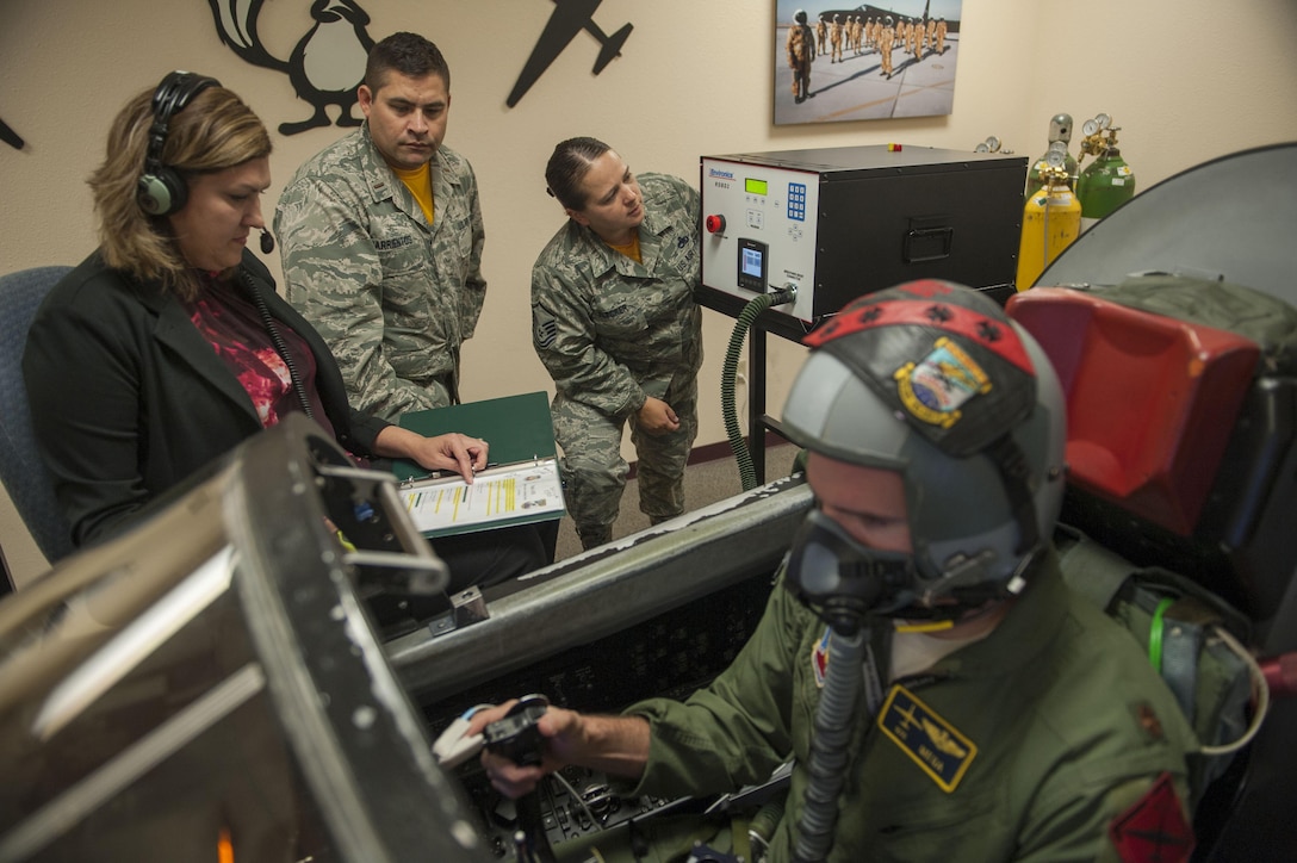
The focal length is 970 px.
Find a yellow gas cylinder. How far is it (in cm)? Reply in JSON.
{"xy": [1047, 225], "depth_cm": 208.5}
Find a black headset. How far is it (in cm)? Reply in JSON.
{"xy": [157, 174], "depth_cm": 129.3}
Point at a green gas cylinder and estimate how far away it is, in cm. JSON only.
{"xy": [1104, 186], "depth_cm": 235.0}
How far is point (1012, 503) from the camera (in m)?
0.88
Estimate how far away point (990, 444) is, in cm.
85.3
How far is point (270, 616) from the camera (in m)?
0.73
